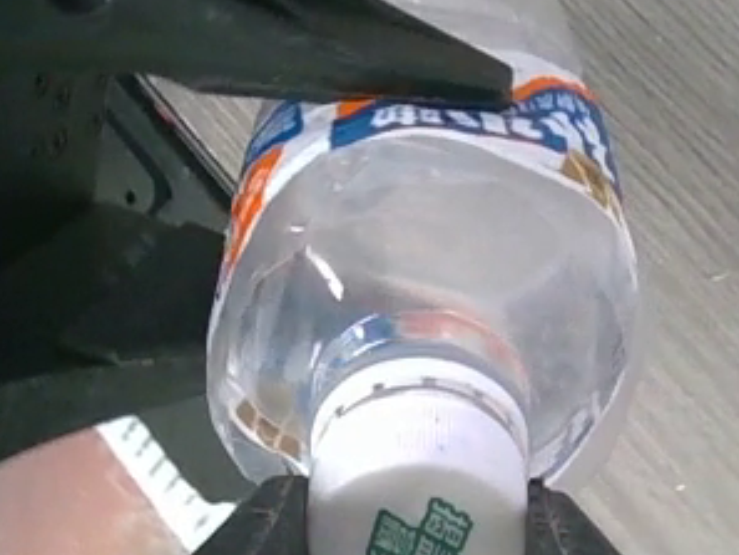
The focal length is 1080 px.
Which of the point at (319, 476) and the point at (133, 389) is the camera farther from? The point at (133, 389)
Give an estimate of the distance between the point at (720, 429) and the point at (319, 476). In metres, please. 0.245 meters
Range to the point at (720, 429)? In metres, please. 0.347 meters
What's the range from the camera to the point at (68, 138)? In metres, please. 0.221 meters
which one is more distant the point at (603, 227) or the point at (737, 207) The point at (737, 207)
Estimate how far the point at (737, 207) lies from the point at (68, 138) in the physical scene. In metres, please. 0.213 meters
